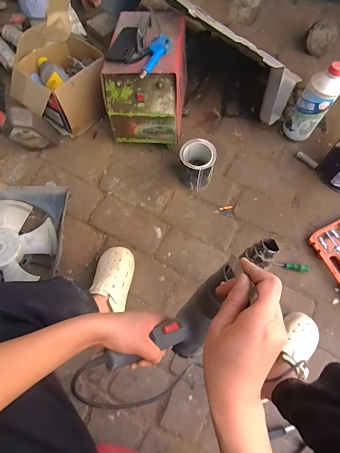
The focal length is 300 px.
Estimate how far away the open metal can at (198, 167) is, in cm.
94.6
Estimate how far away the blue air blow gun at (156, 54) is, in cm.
82.5
